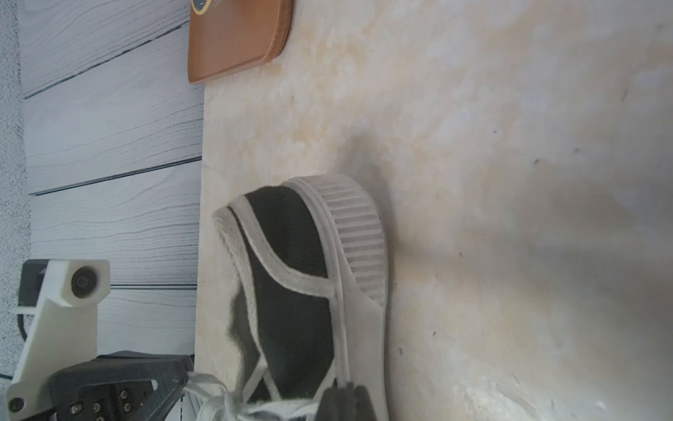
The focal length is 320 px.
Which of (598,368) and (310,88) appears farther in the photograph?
(310,88)

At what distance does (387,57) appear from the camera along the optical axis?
0.176 metres

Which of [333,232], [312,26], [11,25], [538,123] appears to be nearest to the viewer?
[538,123]

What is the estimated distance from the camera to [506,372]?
0.123m

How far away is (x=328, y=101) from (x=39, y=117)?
503 millimetres

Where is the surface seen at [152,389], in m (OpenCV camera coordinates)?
(-0.115, 0.104, 0.207)

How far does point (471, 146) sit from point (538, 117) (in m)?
0.027

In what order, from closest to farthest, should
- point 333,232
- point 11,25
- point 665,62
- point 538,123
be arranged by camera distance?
point 665,62, point 538,123, point 333,232, point 11,25

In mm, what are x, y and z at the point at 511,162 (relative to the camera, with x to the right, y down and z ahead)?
(67, -17, 121)

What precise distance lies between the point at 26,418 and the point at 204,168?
0.340 metres

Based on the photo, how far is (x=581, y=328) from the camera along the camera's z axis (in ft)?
0.337

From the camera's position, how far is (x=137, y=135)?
529 mm

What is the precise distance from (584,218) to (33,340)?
297 millimetres

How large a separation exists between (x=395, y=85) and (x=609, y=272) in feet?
0.399

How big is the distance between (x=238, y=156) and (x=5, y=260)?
417 millimetres

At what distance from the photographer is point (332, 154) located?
218mm

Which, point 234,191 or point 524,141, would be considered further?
point 234,191

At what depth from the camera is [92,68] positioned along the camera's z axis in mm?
492

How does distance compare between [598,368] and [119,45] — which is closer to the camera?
[598,368]

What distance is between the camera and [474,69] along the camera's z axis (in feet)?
0.440

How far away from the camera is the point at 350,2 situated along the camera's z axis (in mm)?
203

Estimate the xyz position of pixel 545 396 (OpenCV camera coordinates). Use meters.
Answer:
(0.074, 0.061, 0.111)

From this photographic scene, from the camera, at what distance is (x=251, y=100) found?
0.335 m
